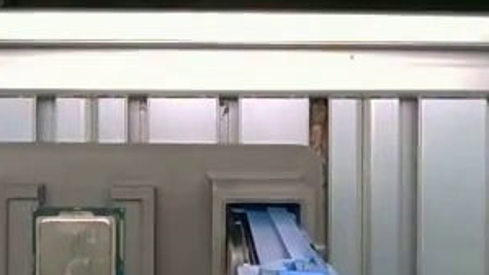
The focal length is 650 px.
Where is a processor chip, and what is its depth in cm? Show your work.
Location: (77, 264)
Edge pixels: (35, 254), (120, 254)
Size in pixels = 120 - 35 = 85 px
Physical size: about 3.4 cm
Distance from the camera = focal length * physical size / size in pixels = 650 * 3.4 / 85 = 26.0 cm
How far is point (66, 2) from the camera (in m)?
1.100
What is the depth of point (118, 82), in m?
0.282
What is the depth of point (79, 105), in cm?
28.1
